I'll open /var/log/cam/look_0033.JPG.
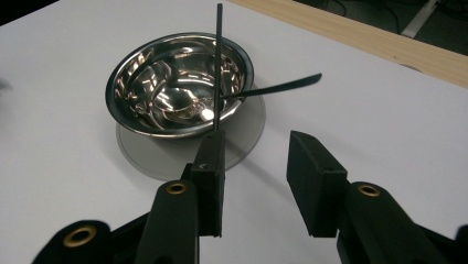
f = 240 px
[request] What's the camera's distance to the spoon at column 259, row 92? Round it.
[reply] Around 19 centimetres.
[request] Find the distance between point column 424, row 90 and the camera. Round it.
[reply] About 26 centimetres from the camera.
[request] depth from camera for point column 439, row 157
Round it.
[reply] Close to 22 centimetres.
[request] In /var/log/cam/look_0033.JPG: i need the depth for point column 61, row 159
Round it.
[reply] 24 centimetres from the camera.
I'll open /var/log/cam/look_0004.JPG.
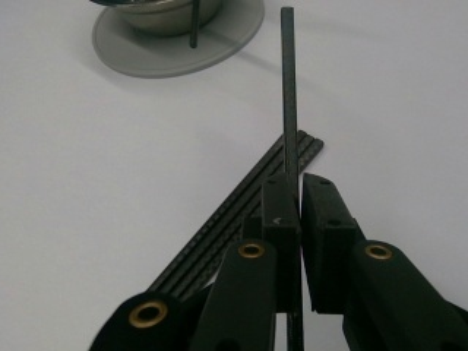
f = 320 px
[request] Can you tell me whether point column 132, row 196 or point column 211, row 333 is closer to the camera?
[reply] Pretty sure it's point column 211, row 333.
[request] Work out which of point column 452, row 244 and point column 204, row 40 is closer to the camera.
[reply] point column 452, row 244
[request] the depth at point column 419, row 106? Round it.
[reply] Somewhere near 20 centimetres.
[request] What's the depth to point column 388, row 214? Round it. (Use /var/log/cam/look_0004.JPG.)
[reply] Somewhere near 17 centimetres.
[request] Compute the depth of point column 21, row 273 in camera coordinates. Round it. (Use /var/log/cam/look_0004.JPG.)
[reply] It's 19 centimetres away.
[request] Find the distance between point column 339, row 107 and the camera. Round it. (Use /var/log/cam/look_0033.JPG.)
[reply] It's roughly 26 centimetres from the lens.
